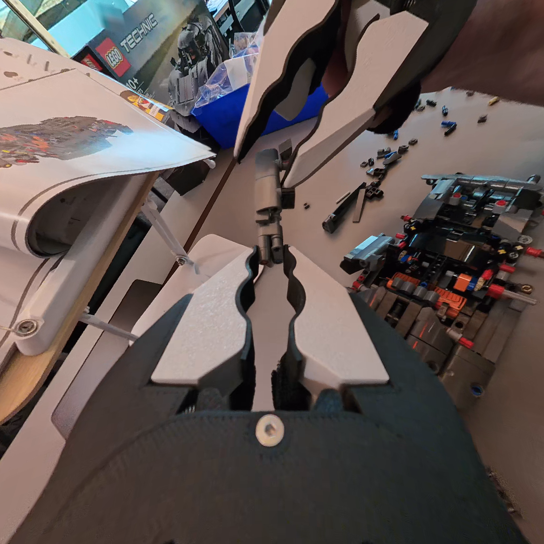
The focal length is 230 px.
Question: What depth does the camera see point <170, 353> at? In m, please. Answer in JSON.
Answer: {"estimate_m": 0.070}

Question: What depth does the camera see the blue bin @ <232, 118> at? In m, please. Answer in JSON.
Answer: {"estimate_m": 0.483}

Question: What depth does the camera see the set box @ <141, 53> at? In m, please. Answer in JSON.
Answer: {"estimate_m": 0.403}

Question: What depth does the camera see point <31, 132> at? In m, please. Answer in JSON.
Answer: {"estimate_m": 0.199}

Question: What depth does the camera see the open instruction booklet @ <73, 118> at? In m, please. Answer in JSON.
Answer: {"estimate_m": 0.237}

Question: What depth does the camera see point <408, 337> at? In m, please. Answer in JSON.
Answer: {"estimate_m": 0.154}

